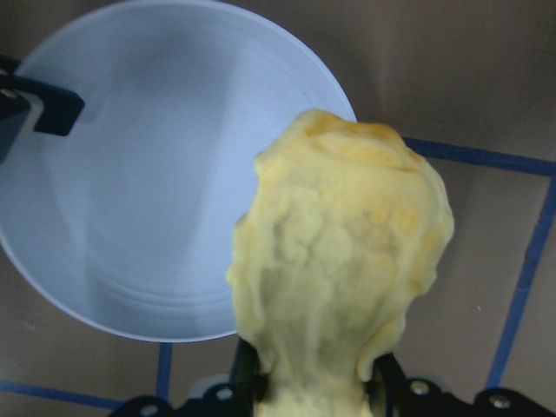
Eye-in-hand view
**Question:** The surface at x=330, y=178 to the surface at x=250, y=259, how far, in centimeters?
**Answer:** 3.8 centimeters

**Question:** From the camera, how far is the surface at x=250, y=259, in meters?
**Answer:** 0.136 meters

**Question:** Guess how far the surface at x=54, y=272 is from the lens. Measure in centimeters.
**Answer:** 24.1 centimeters

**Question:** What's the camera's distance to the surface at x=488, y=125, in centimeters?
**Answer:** 25.5 centimeters

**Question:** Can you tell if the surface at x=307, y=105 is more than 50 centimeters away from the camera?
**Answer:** nope

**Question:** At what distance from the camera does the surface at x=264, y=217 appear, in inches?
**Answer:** 5.2 inches

